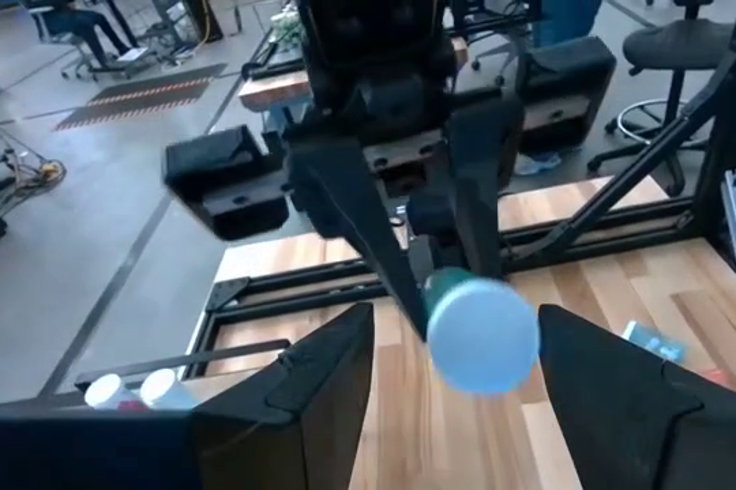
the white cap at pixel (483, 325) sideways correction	right: 3 millimetres
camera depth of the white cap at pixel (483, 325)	97 millimetres
